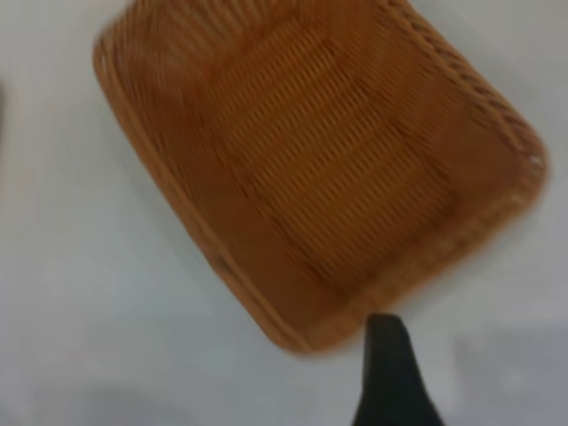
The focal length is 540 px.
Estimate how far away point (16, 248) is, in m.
0.51
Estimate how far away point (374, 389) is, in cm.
9.2
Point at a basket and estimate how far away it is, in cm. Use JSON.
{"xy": [319, 169], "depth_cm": 43.1}
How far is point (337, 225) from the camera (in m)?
0.42
